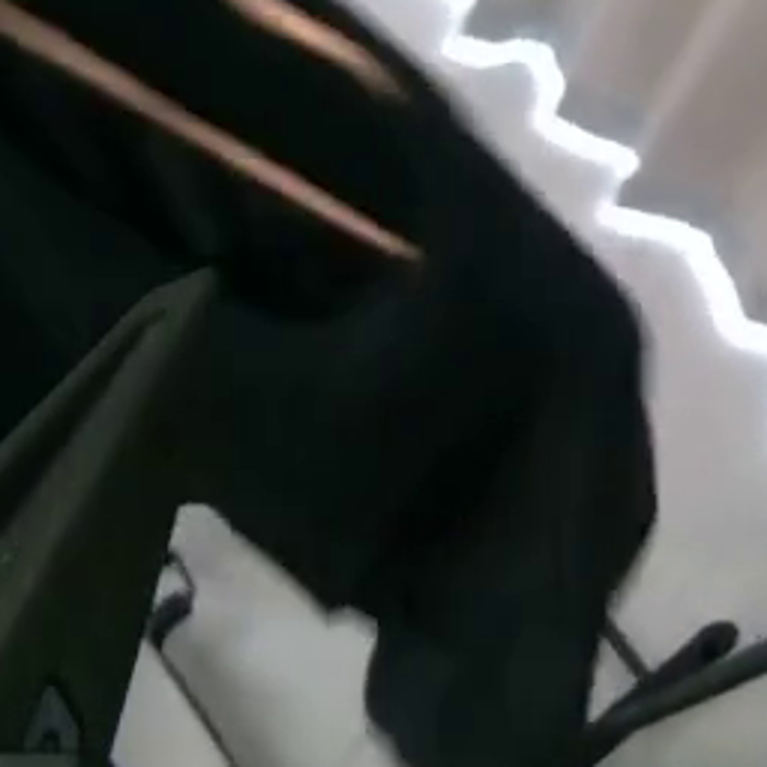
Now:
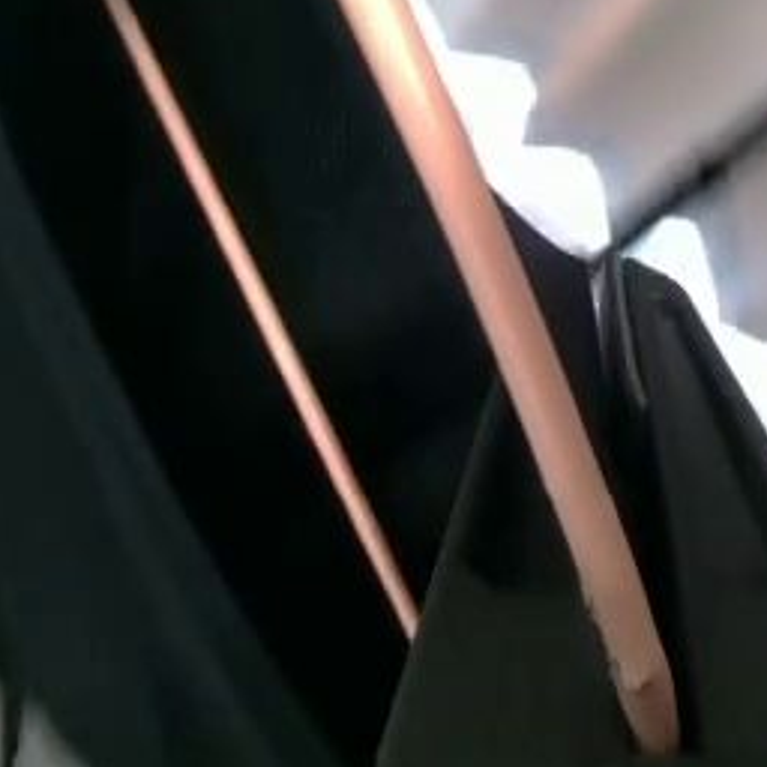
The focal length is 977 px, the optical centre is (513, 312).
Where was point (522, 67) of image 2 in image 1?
out of view
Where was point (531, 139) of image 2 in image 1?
out of view
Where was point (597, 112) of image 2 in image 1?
out of view
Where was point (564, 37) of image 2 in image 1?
out of view
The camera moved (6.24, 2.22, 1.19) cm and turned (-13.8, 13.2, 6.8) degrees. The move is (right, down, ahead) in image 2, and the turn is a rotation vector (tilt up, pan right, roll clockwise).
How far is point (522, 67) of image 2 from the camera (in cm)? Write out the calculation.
Same point in image 1: out of view, so can't triangulate
Depth ≈ 135.2 cm
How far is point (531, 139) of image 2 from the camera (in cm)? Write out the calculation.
Same point in image 1: out of view, so can't triangulate
Depth ≈ 135.5 cm
